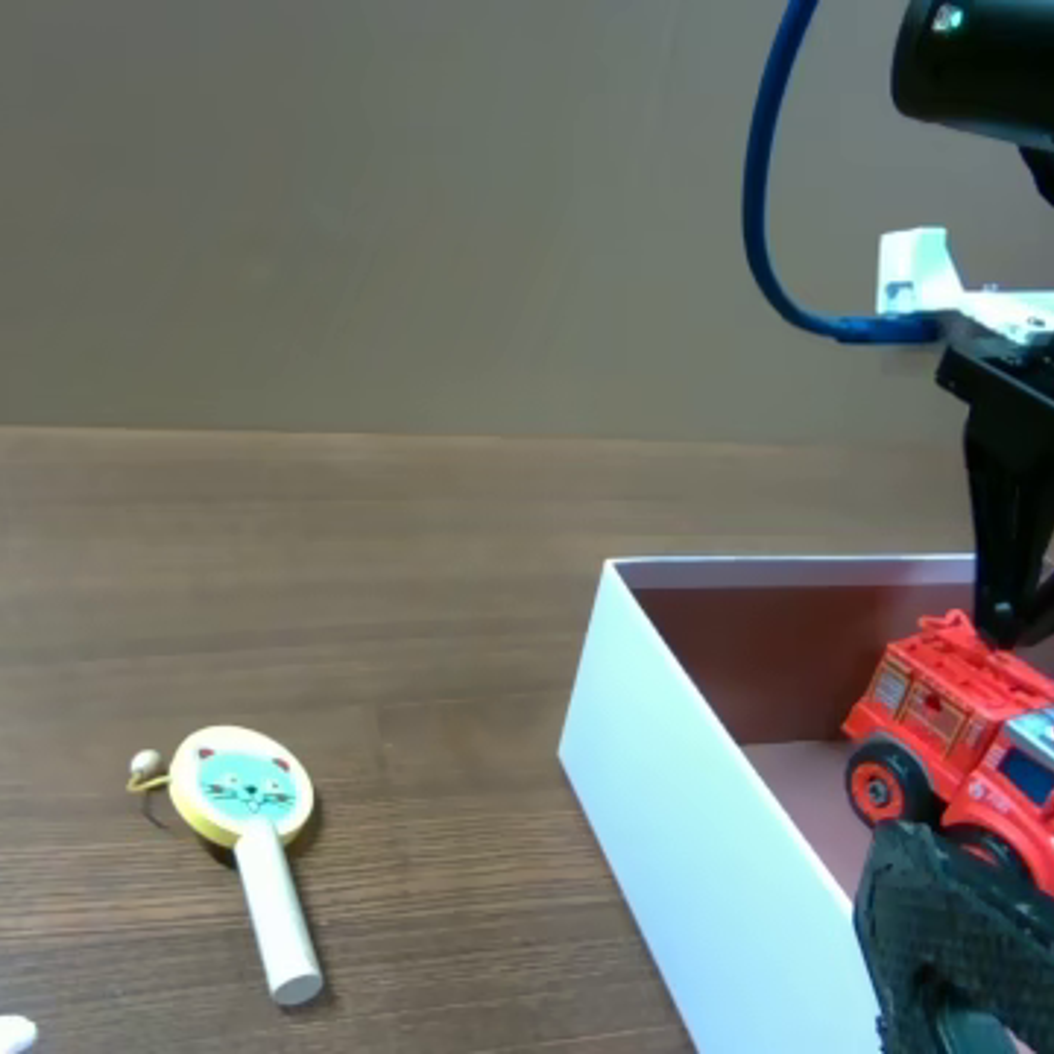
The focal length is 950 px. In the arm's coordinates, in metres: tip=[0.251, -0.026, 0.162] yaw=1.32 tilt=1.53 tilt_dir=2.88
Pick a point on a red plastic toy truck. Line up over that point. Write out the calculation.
Red plastic toy truck: pixel (996, 759)
Going straight down, the gripper lands: below the picture
Gap right in the picture ≈ 0.209 m
Gap up in the picture ≈ 0.169 m
Picture right, in the arm's axes = (cos(yaw), sin(yaw)) = (cos(1.32), sin(1.32)) = (0.248, 0.969)
Picture up, in the arm's axes = (-sin(yaw), cos(yaw)) = (-0.969, 0.248)
Move = gap right · picture right + gap up · picture up = 0.209 · (0.248, 0.969) + 0.169 · (-0.969, 0.248) = (-0.112, 0.244) m
New position = tip + move = (0.251, -0.026) + (-0.112, 0.244) = (0.139, 0.218) m
Distance to move = √((-0.112)² + 0.244²) = 0.268 m
Already lined up (within 0.02 m)? 0.268 ≥ 0.02, so no
